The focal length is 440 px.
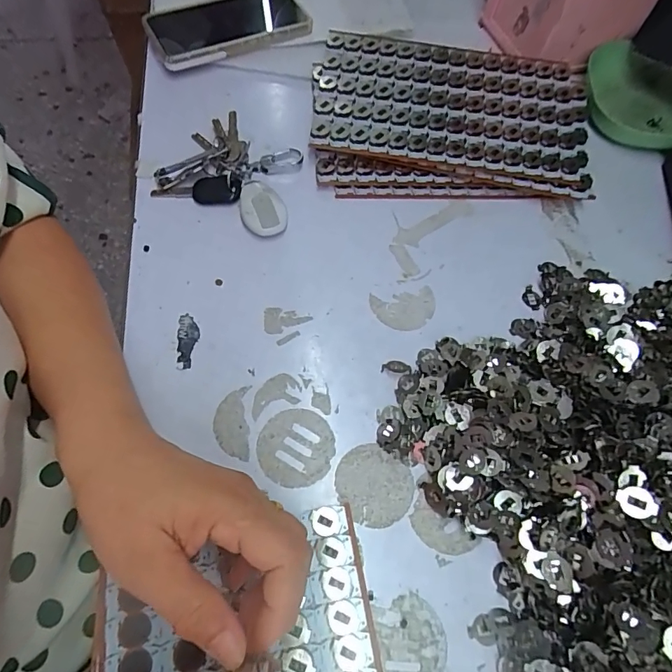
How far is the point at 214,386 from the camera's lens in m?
0.325

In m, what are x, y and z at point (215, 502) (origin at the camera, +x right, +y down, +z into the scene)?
(-0.057, 0.079, 0.208)

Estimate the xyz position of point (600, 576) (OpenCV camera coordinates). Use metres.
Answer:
(0.157, 0.142, 0.259)

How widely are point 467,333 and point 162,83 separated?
418 millimetres

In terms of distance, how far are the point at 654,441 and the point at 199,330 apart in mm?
321

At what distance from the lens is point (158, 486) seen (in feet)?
0.670

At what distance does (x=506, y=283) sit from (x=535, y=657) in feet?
0.867

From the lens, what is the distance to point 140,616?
0.849ft

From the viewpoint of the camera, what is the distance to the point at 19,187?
28.7 cm

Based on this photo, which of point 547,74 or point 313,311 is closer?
point 313,311

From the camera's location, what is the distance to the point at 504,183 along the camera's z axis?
40.9 centimetres

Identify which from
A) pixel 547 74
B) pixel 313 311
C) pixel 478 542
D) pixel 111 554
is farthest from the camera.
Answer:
pixel 547 74

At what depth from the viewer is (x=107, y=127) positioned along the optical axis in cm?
148.3

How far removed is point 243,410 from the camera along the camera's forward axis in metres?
0.319

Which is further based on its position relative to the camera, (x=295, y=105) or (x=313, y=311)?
(x=295, y=105)

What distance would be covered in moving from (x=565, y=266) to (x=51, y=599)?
17.92 inches

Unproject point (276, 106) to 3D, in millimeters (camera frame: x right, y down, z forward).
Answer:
(-61, -233, 448)

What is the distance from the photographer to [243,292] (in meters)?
0.359

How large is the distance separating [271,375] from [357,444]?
82mm

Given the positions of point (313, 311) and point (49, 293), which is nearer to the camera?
point (49, 293)

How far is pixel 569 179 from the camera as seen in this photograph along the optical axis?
15.95 inches

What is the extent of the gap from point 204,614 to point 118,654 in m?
0.108

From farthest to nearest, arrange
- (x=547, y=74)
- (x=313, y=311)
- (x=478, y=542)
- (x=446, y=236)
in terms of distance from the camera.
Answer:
1. (x=547, y=74)
2. (x=446, y=236)
3. (x=313, y=311)
4. (x=478, y=542)
